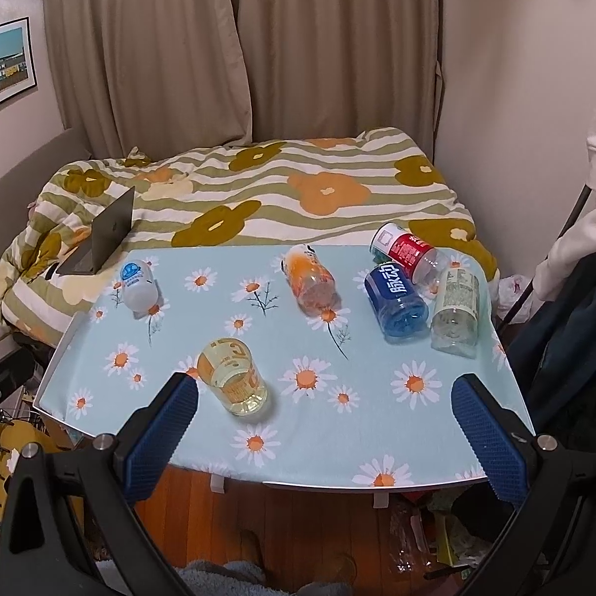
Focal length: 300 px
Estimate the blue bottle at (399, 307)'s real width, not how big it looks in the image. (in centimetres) About 6.0 centimetres.
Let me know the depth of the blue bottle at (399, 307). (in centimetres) About 36.8 centimetres.
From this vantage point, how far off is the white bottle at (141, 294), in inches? About 16.6 inches.
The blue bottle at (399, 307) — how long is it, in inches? About 4.2 inches.
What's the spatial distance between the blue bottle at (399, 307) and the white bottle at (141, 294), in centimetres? About 38.7 centimetres.
